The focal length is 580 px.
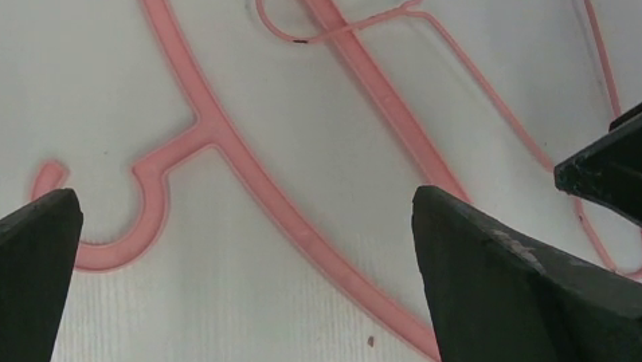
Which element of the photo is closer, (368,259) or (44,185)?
(44,185)

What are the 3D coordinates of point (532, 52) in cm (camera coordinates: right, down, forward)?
(14.2, -8.8, 40.6)

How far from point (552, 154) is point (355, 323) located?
0.564 ft

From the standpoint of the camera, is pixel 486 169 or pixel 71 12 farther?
pixel 486 169

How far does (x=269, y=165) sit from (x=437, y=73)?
0.422ft

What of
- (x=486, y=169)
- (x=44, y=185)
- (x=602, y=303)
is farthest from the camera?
(x=486, y=169)

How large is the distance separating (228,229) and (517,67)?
0.222 metres

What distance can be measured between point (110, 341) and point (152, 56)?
6.68 inches

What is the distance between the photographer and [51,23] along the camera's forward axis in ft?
1.100

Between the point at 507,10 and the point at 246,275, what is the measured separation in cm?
25.2

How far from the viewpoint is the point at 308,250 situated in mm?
353

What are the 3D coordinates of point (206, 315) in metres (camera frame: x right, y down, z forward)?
(-0.067, 0.078, 0.337)

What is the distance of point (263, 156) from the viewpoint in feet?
1.166

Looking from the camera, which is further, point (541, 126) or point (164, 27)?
point (541, 126)

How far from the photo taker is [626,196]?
0.264m

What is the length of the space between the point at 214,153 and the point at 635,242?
0.279 metres

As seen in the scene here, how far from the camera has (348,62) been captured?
1.212ft

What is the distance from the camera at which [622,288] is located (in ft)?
0.298

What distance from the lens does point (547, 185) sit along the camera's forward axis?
39.6 cm

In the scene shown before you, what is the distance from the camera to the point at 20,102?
326mm

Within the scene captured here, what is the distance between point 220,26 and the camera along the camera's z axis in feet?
1.178

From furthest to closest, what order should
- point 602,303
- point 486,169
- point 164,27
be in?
point 486,169 → point 164,27 → point 602,303

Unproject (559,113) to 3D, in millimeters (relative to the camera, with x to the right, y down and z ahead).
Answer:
(157, -46, 405)
